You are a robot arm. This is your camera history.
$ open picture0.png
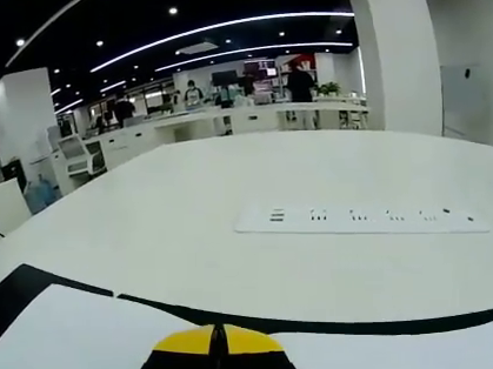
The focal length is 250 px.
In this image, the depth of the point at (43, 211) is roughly 15.0 in.
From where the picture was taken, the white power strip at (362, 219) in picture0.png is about 8.8 in away.
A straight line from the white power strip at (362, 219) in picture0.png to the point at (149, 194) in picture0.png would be 11.9 in long.
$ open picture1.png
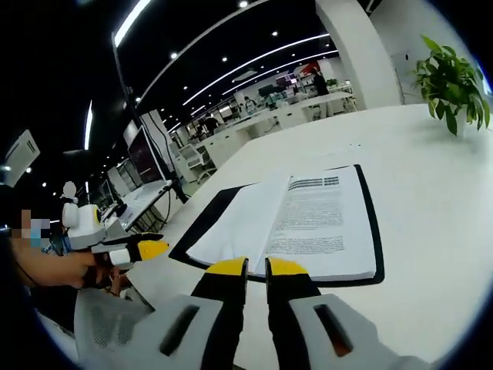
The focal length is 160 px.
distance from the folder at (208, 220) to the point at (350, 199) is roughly 14.8 in
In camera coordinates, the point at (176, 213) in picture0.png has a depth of 11.2 in.
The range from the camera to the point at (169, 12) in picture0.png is 128.7 in.
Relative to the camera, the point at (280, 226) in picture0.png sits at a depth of 9.1 in.
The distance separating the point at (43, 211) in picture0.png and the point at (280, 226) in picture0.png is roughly 18.3 in.
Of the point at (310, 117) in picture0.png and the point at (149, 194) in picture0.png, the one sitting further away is the point at (310, 117) in picture0.png.
